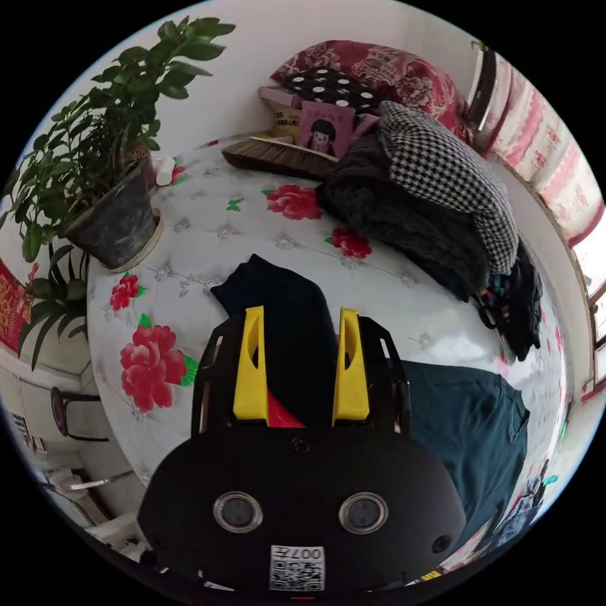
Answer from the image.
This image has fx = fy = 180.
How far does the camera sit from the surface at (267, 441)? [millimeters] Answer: 46 millimeters
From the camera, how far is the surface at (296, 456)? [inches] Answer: 1.7 inches
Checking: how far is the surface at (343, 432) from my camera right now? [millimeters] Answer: 49 millimeters
